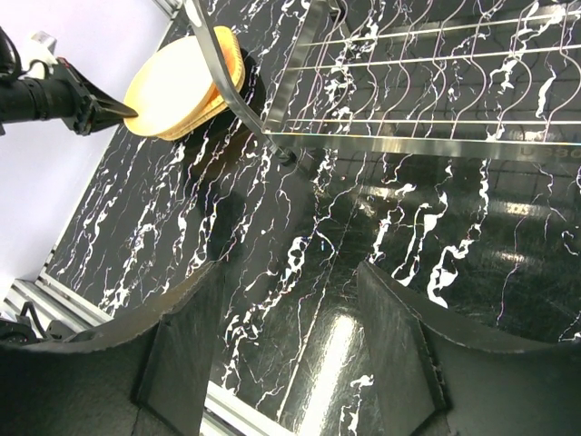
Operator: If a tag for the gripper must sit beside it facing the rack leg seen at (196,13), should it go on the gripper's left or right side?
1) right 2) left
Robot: 2)
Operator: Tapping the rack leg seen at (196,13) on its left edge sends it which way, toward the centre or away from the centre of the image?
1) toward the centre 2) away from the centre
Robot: 1)
